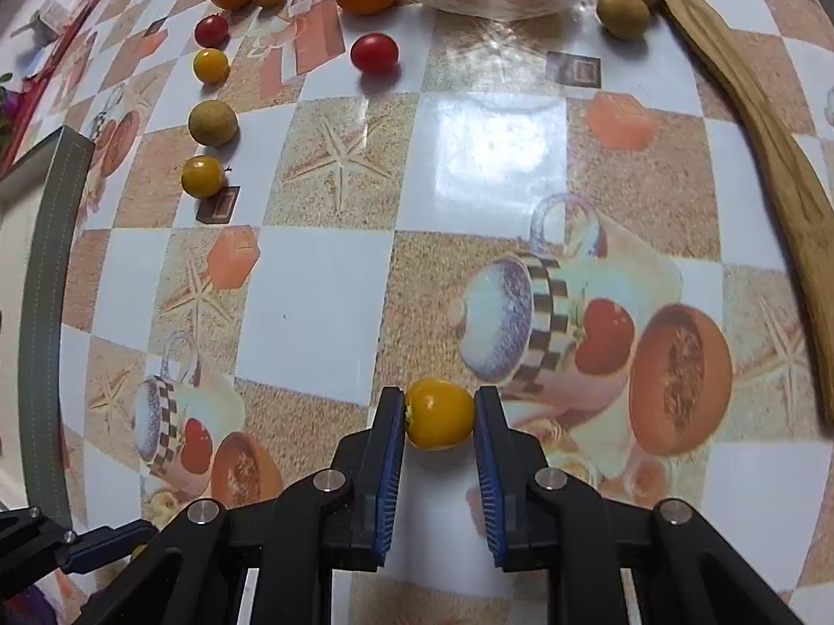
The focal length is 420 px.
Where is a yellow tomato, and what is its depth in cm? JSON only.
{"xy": [437, 407], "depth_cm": 11.5}
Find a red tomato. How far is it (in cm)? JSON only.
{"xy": [373, 51], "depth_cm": 15.9}
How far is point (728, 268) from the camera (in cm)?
12.8
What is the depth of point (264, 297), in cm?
16.3
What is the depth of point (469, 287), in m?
0.15
